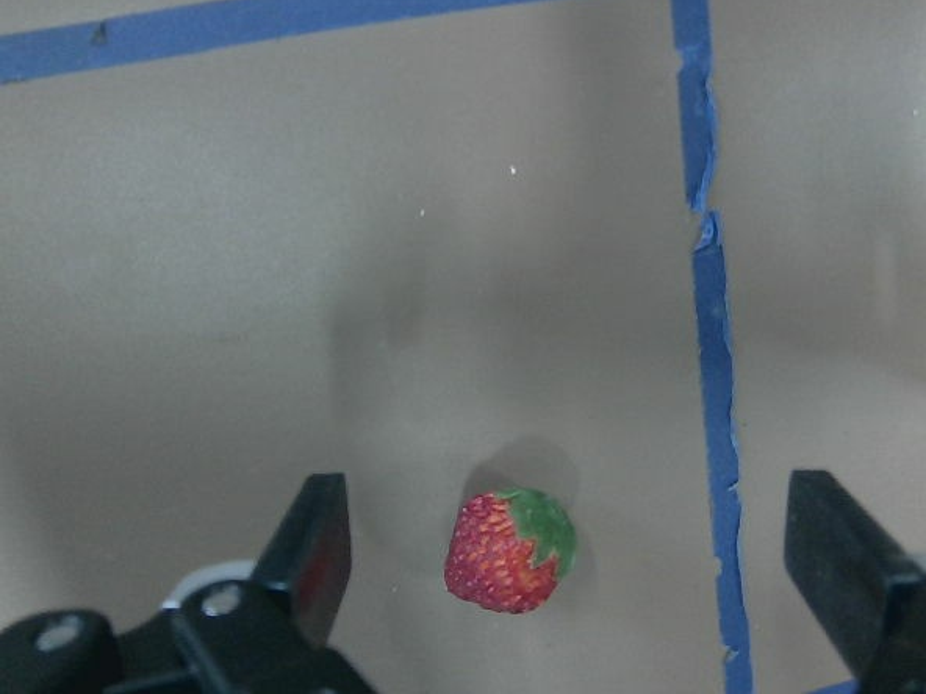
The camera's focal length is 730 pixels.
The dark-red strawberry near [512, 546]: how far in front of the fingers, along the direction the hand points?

0.021 meters

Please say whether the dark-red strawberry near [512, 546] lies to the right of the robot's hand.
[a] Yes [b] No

[b] No

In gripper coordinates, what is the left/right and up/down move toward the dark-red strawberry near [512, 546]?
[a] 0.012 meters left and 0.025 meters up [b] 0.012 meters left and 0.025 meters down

[b] 0.012 meters left and 0.025 meters down

